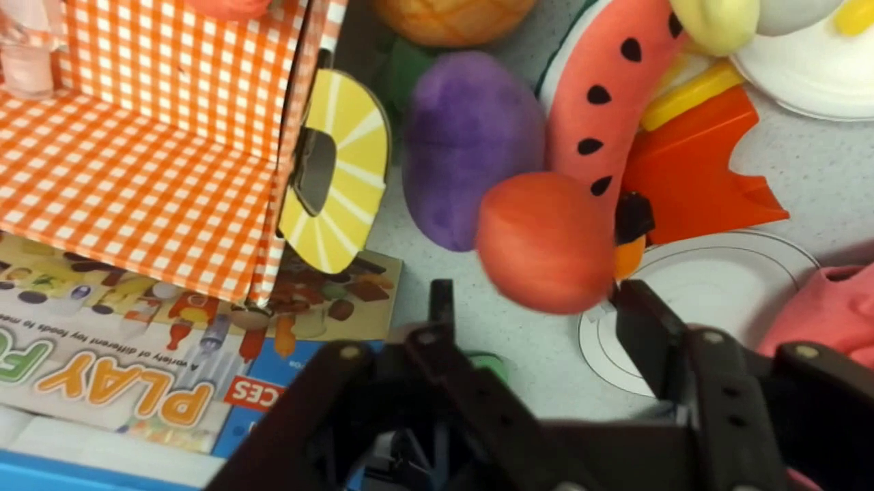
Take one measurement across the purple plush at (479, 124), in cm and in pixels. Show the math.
True size ≈ 7.1 cm
Edges: (408, 207), (520, 78)
Apparent size = √((520 − 408)² + (207 − 78)²) = 171 px
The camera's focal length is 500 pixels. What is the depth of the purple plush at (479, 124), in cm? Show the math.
Distance from the camera = focal length × true size ÷ apparent size = 500 × 7.1 ÷ 171 = 20.8 cm
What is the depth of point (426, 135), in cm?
19.9
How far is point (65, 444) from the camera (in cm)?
19.4
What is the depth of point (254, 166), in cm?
28.6
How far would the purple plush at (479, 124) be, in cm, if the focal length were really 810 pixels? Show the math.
Distance from the camera = focal length × true size ÷ apparent size = 810 × 7.1 ÷ 171 = 33.6 cm
